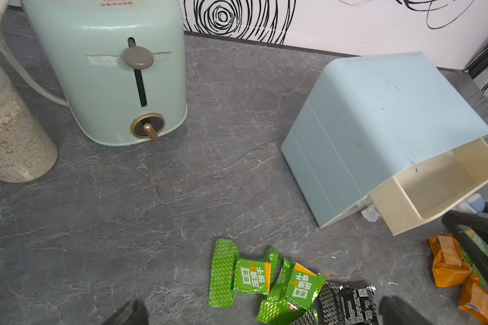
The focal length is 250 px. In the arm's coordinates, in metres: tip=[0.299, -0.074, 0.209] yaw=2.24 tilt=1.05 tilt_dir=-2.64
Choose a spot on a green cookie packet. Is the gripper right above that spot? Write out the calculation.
Green cookie packet: pixel (237, 273)
Going straight down, the gripper lands at: (210, 323)
Offset right in the image ~ 0.023 m
Offset up in the image ~ 0.044 m
Image right, in the arm's axes = (cos(yaw), sin(yaw)) = (cos(2.24), sin(2.24)) = (-0.620, 0.784)
Image up, in the arm's axes = (-sin(yaw), cos(yaw)) = (-0.784, -0.620)
Move = offset right * image right + offset up * image up = 0.023 * (-0.620, 0.784) + 0.044 * (-0.784, -0.620) = (-0.049, -0.009) m
Target = tip + move = (0.299, -0.074) + (-0.049, -0.009) = (0.250, -0.083) m
Distance to move = sqrt((-0.049)**2 + (-0.009)**2) = 0.050 m
Lined up (within 0.02 m)? 0.050 >= 0.02, so no
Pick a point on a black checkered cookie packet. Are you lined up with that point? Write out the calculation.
Black checkered cookie packet: pixel (347, 304)
Going straight down, the gripper lands at: (210, 323)
Offset right in the image ~ 0.159 m
Offset up in the image ~ 0.019 m
Image right, in the arm's axes = (cos(yaw), sin(yaw)) = (cos(2.24), sin(2.24)) = (-0.620, 0.784)
Image up, in the arm's axes = (-sin(yaw), cos(yaw)) = (-0.784, -0.620)
Move = offset right * image right + offset up * image up = 0.159 * (-0.620, 0.784) + 0.019 * (-0.784, -0.620) = (-0.113, 0.113) m
Target = tip + move = (0.299, -0.074) + (-0.113, 0.113) = (0.186, 0.039) m
Distance to move = sqrt((-0.113)**2 + 0.113**2) = 0.160 m
Lined up (within 0.02 m)? 0.160 >= 0.02, so no
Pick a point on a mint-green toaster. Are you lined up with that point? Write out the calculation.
Mint-green toaster: pixel (123, 86)
Going straight down, the gripper lands at: (210, 323)
Offset right in the image ~ -0.116 m
Offset up in the image ~ 0.186 m
Image right, in the arm's axes = (cos(yaw), sin(yaw)) = (cos(2.24), sin(2.24)) = (-0.620, 0.784)
Image up, in the arm's axes = (-sin(yaw), cos(yaw)) = (-0.784, -0.620)
Move = offset right * image right + offset up * image up = -0.116 * (-0.620, 0.784) + 0.186 * (-0.784, -0.620) = (-0.074, -0.206) m
Target = tip + move = (0.299, -0.074) + (-0.074, -0.206) = (0.225, -0.280) m
Distance to move = sqrt((-0.074)**2 + (-0.206)**2) = 0.219 m
Lined up (within 0.02 m)? 0.219 >= 0.02, so no
